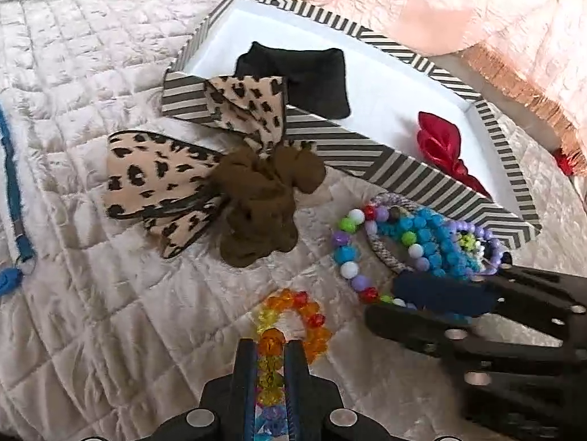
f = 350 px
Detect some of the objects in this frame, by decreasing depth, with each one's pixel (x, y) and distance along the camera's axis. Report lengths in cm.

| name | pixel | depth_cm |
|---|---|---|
| red satin scrunchie | [439, 141] | 26.9 |
| colorful beaded bracelet | [345, 256] | 19.0 |
| brown scrunchie | [259, 219] | 15.1 |
| leopard print bow | [163, 181] | 14.8 |

